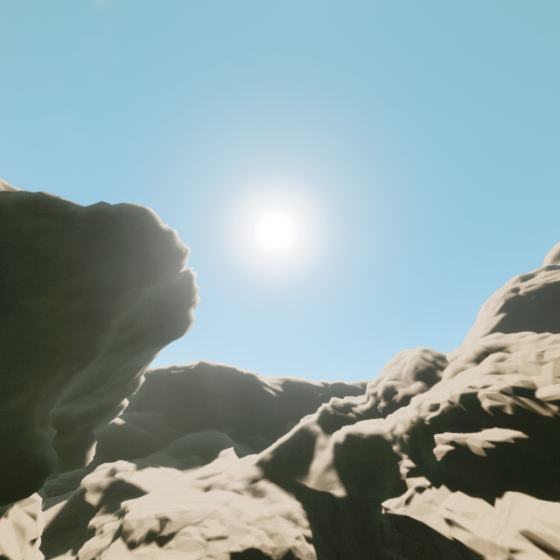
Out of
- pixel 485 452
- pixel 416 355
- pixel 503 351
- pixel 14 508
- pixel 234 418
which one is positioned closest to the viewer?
pixel 14 508

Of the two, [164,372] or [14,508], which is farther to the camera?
[164,372]

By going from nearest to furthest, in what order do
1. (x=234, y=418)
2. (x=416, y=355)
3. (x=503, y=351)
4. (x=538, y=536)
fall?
(x=538, y=536) < (x=503, y=351) < (x=416, y=355) < (x=234, y=418)

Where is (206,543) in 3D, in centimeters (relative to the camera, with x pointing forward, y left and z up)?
(1800, 475, -1696)

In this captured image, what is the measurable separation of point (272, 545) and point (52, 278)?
21.6 m

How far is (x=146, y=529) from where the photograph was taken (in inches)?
712

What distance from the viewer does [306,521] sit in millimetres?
21391

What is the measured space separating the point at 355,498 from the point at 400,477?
4144mm

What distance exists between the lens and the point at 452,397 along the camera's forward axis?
19.5m

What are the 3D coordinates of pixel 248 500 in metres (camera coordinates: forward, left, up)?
(23.48, 2.61, -18.53)

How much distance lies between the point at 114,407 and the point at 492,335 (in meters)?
36.2

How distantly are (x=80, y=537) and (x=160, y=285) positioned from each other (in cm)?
1976

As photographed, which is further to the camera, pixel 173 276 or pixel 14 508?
pixel 173 276

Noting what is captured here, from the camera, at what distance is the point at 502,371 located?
21062 mm

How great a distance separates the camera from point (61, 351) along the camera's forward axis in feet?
46.4

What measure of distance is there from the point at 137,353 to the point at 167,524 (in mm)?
11826

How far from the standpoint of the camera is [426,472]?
733 inches

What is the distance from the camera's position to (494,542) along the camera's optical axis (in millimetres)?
11477

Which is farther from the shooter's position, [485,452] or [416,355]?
[416,355]

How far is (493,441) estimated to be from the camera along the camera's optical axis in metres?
15.0

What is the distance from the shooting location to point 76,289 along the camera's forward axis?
1499 centimetres

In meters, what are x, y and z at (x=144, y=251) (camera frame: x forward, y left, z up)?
(20.02, 9.66, 2.03)

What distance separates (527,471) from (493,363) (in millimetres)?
10135
